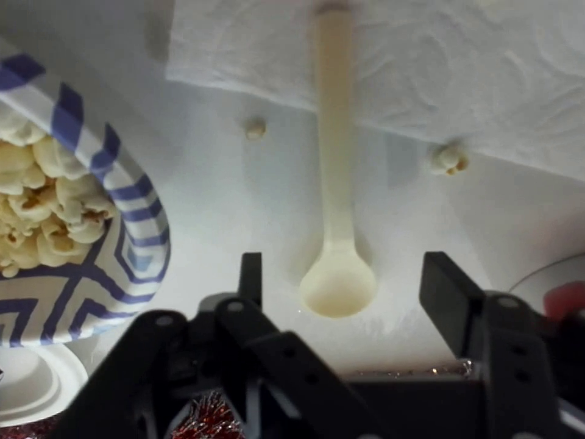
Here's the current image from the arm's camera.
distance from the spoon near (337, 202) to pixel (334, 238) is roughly 0.021 m
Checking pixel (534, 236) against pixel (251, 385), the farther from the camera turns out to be pixel (534, 236).
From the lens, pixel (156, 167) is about 0.155 m away.
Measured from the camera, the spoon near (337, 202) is 0.172 m away.
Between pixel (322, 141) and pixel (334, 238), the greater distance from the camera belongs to pixel (334, 238).
